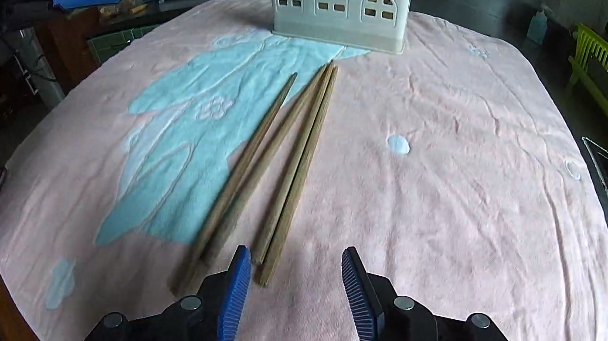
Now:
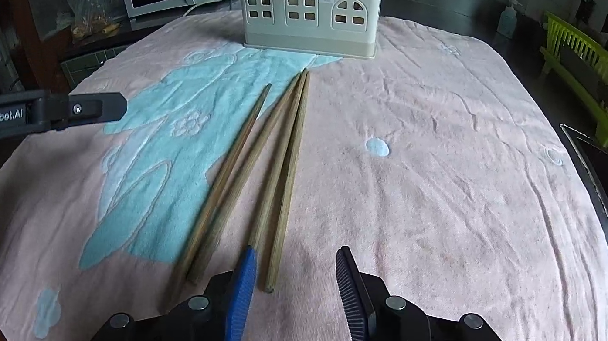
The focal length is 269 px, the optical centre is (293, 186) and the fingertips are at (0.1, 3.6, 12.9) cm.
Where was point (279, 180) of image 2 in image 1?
[297, 171]
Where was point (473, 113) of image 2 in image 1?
[496, 118]
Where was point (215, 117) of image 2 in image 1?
[239, 103]
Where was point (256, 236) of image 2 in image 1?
[272, 224]
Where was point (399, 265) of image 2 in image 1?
[408, 264]
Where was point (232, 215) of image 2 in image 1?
[249, 202]
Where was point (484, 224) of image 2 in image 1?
[496, 231]
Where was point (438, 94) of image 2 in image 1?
[462, 96]
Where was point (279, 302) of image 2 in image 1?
[287, 289]
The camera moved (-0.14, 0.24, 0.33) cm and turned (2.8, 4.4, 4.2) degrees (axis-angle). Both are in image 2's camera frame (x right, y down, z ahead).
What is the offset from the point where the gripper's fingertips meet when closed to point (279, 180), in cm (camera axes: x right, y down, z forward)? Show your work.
Same point in image 1: (297, 171)
Lens distortion: small
With the camera's turn undone = (297, 171) rotated by (-2.8, -4.4, -4.2) degrees = (276, 185)
Disparity in y = 185 − 180 = 5 px, too small to triangulate
Depth ≈ 18.7 cm
Right of the camera = (x − centre x) × depth / focal length = (279 − 293) × 18.7 / 269 = -1.0 cm
Down from the camera = (y − centre y) × depth / focal length = (180 − 186) × 18.7 / 269 = -0.4 cm
Offset = (right, down, depth) − fingertips = (-1.0, -0.4, 18.7) − (0.1, 3.6, 12.9) = (-1.1, -4.0, 5.8) cm
Between the fingers? no
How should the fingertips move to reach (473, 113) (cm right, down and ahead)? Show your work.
Same point in image 1: (496, 118)
Lens distortion: too large to triangulate
Depth ≈ 23.9 cm
Right of the camera ≈ 19.8 cm
Down from the camera ≈ -8.1 cm
Offset = (right, down, depth) − fingertips = (19.8, -8.1, 23.9) − (0.1, 3.6, 12.9) = (19.7, -11.7, 11.0) cm
Between the fingers? no
